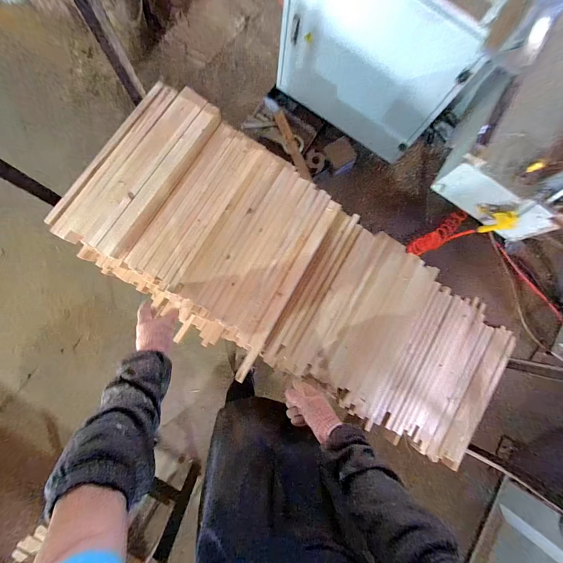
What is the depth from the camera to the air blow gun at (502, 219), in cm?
79.3
